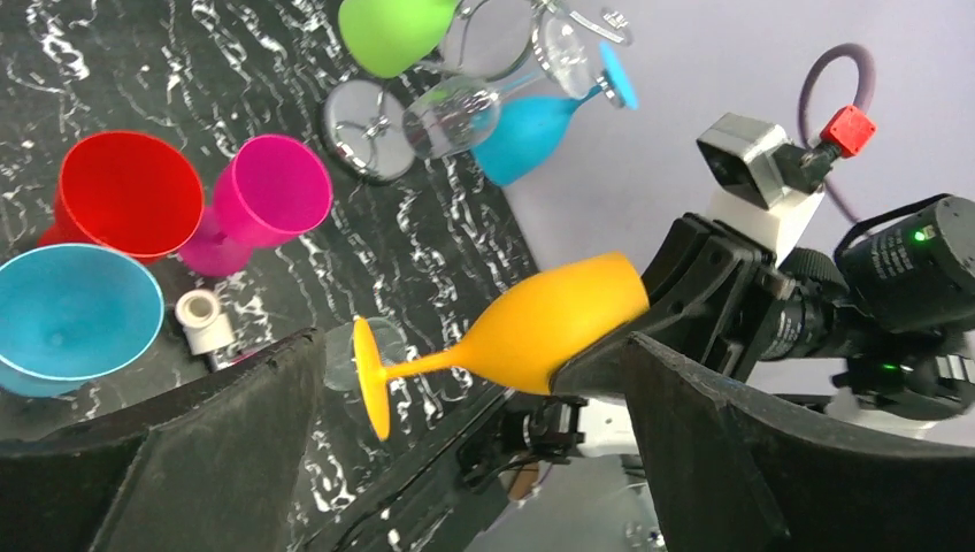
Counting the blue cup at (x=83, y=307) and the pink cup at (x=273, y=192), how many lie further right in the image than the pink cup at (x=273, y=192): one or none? none
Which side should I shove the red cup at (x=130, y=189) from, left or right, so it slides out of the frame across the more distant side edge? left
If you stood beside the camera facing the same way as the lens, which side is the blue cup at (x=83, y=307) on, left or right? left
